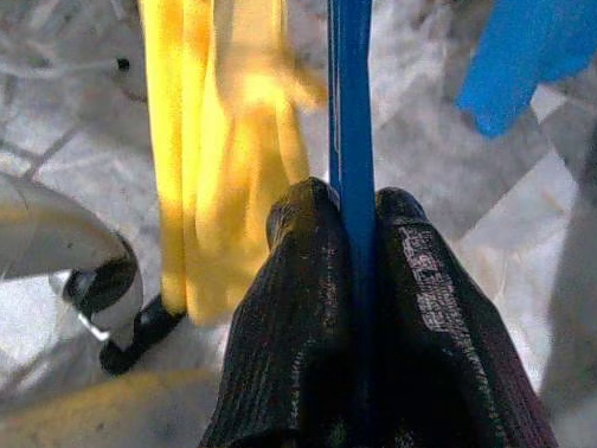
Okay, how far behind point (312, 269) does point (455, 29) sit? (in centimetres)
104.7
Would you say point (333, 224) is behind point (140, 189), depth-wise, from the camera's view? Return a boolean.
false
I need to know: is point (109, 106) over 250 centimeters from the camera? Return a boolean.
false
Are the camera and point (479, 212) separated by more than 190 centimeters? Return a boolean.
false
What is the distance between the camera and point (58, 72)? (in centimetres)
101.2
